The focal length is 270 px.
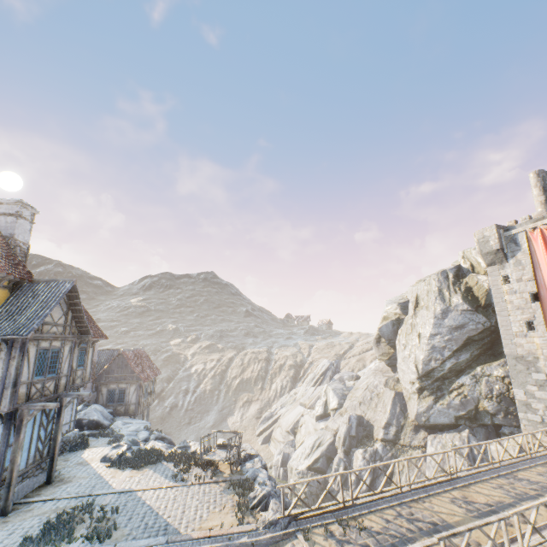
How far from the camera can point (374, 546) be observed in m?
8.84

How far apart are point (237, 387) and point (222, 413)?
23.5ft

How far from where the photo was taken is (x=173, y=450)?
1661cm

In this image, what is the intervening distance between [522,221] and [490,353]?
419 inches

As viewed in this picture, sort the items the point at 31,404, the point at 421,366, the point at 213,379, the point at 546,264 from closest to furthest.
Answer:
the point at 31,404 → the point at 546,264 → the point at 421,366 → the point at 213,379

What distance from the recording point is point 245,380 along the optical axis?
57438 millimetres

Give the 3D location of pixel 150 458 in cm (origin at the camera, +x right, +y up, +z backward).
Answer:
(-693, -1046, -1545)

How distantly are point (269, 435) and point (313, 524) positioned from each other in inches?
1378

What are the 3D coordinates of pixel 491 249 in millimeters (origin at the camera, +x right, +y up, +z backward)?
(16378, 1770, -20594)

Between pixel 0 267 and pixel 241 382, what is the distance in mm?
50114

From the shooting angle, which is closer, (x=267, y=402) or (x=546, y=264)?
(x=546, y=264)

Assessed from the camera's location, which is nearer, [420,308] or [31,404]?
[31,404]

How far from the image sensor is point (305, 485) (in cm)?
1059

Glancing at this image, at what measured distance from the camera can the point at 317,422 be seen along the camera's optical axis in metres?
36.1

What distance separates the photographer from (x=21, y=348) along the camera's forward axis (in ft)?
39.5

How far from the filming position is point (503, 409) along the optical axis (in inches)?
813

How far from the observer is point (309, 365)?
60156 mm

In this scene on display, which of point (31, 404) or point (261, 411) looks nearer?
point (31, 404)

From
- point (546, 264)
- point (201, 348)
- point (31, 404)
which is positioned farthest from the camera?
point (201, 348)

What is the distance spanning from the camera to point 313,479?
10719mm

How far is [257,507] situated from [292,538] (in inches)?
88.7

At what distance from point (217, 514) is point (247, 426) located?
37.3 metres

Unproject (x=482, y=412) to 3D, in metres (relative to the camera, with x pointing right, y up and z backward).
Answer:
(16.62, -11.04, -21.75)
